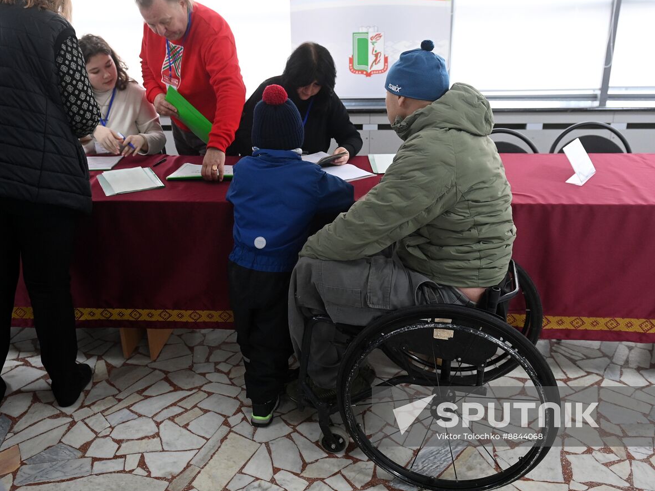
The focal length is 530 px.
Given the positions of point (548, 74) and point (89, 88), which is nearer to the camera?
point (89, 88)

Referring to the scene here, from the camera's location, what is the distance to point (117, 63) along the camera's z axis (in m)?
2.40

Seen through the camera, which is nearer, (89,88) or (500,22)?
(89,88)

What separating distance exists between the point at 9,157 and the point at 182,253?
0.60 metres

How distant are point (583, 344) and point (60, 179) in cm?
199

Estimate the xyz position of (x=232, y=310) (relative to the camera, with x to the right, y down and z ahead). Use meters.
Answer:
(-0.33, 0.22, 1.85)

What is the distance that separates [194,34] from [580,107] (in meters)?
2.46

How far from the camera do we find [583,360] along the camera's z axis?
2016 millimetres

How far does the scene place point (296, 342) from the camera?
1.51 meters

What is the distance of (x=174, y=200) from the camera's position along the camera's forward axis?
5.89 ft

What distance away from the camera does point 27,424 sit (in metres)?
1.77

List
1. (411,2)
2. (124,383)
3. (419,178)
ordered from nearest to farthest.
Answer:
(419,178), (124,383), (411,2)

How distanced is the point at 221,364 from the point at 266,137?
0.99m

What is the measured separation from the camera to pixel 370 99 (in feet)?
11.5

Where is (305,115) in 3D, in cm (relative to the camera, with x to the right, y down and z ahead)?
(-10, -57, 232)

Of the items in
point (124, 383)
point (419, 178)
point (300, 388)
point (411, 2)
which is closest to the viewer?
point (419, 178)

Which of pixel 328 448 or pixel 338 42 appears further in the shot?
pixel 338 42

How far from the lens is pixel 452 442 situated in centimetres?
163

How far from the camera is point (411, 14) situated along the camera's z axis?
10.6ft

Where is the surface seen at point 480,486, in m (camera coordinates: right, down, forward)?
(0.41, 0.64, 1.39)

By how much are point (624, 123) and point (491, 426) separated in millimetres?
2556

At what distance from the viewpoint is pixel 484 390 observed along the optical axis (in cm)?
170

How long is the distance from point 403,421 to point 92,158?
5.63ft
